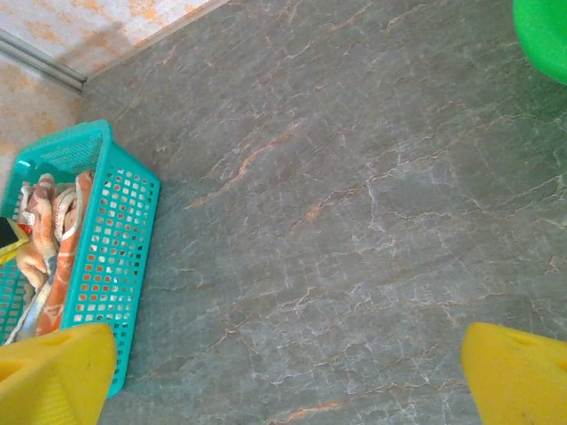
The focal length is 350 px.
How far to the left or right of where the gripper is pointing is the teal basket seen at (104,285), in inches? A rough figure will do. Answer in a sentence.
The left/right displacement of the teal basket seen at (104,285) relative to the tool tip is 8 in left.
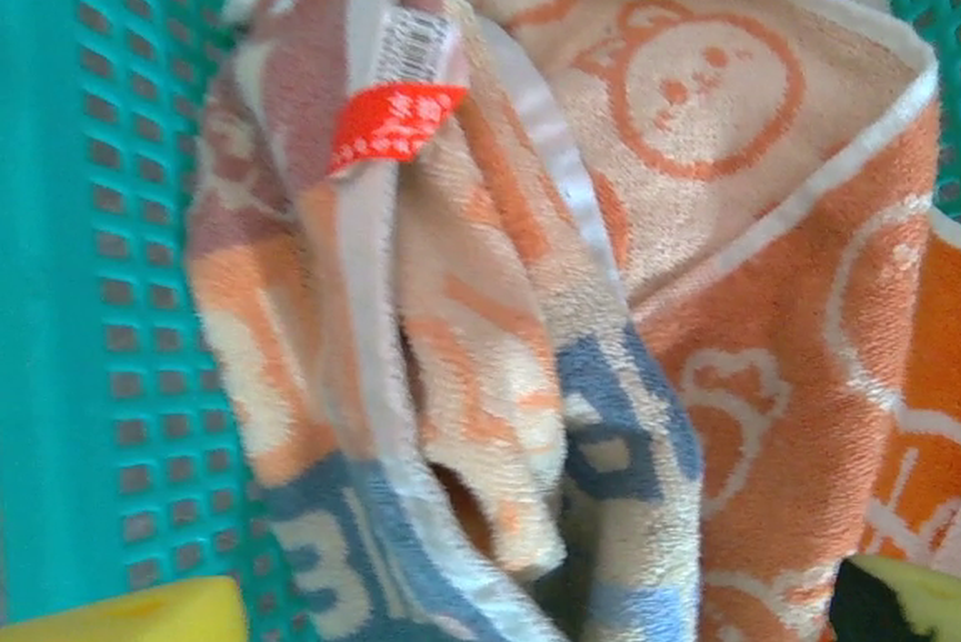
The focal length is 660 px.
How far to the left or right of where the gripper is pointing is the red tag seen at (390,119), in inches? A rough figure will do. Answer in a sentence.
The left/right displacement of the red tag seen at (390,119) relative to the tool tip is 1 in left.
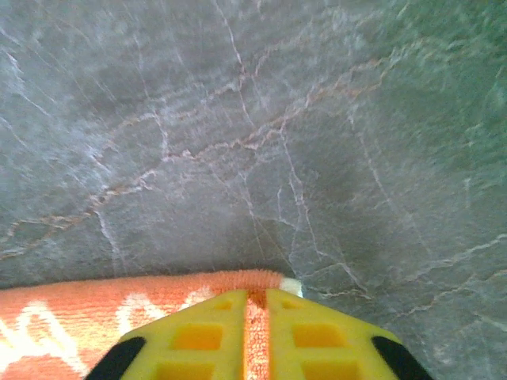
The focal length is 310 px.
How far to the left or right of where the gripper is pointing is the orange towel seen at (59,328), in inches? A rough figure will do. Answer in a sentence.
The left/right displacement of the orange towel seen at (59,328) relative to the tool tip is 3 in left.
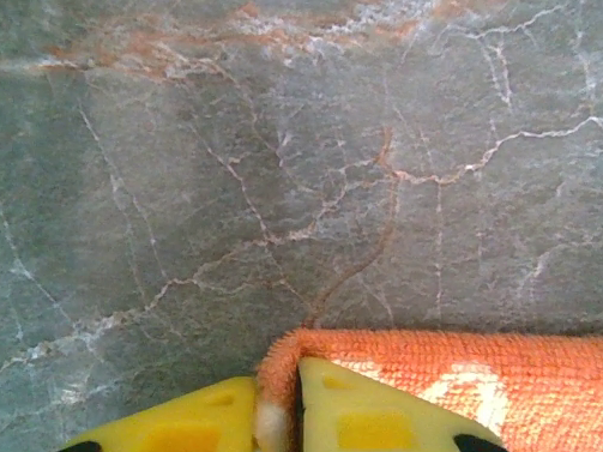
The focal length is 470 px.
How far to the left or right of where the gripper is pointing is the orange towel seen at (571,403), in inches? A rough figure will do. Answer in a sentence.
The left/right displacement of the orange towel seen at (571,403) relative to the tool tip is 2 in right.
